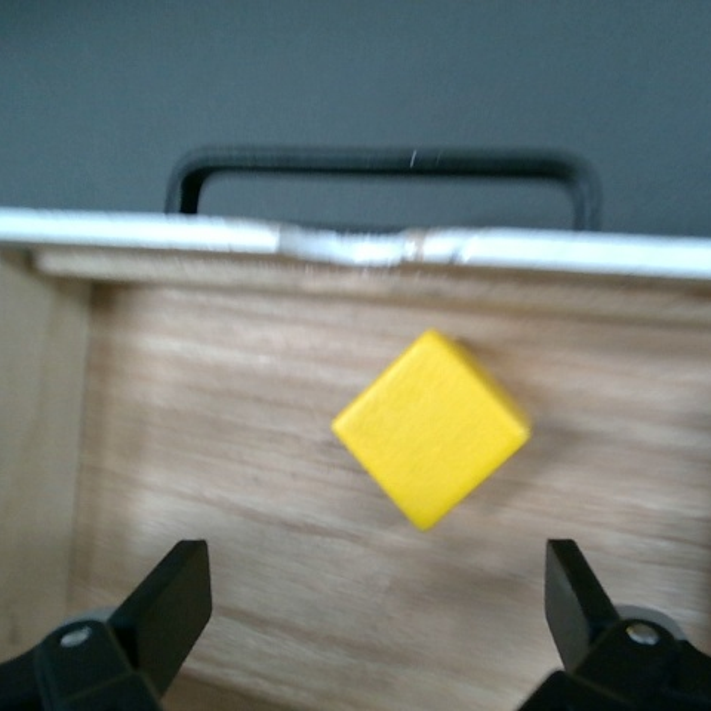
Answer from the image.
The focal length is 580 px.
- If we keep only the pixel columns to the right of the small bright yellow cube block @ (x=434, y=425)'s center, is the handle's center kept?
- Yes.
- If the handle drifted to the left in the image and the small bright yellow cube block @ (x=434, y=425) didn't move, would the two get closer horizontally?
- Yes.
- Which of the image's two halves, left or right, should you print if you want the part of the light wooden box @ (x=160, y=374) out of the print?
- Right.
